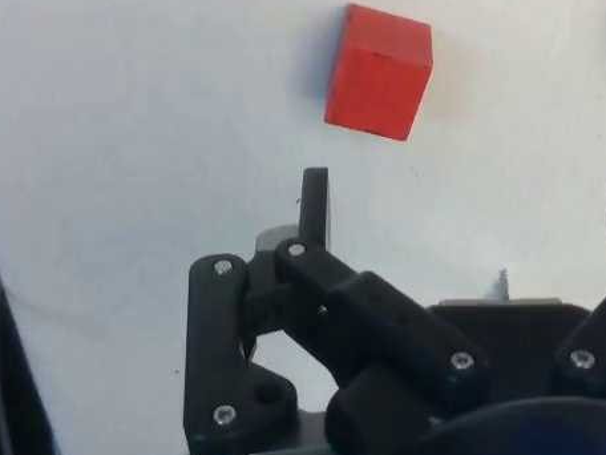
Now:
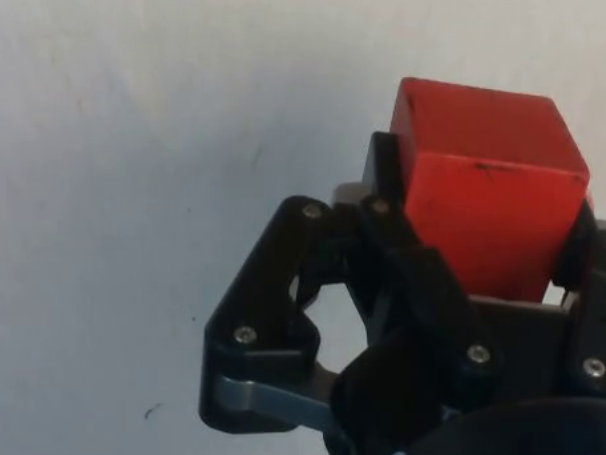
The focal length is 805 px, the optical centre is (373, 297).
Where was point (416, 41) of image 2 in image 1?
out of view
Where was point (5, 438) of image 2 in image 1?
[179, 206]
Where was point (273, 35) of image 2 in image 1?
out of view
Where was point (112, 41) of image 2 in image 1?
out of view
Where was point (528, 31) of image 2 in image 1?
out of view
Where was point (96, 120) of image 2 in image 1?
out of view
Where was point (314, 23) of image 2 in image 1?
out of view
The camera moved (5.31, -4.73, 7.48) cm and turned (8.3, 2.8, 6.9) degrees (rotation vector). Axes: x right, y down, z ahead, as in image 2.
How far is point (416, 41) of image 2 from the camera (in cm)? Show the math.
Match in image 1: out of view, so can't triangulate
Estimated depth ≈ 36.4 cm
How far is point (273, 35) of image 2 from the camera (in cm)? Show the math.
Match in image 1: out of view, so can't triangulate
Estimated depth ≈ 35.7 cm
